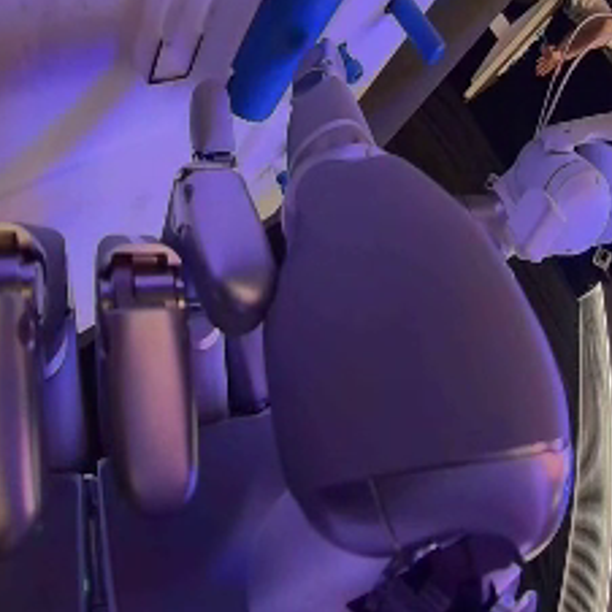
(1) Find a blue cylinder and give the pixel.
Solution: column 285, row 31
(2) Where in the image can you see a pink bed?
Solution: Pink bed not visible
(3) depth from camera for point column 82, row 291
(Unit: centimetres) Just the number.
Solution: 23.4
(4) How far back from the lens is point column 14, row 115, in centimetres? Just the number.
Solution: 8.7
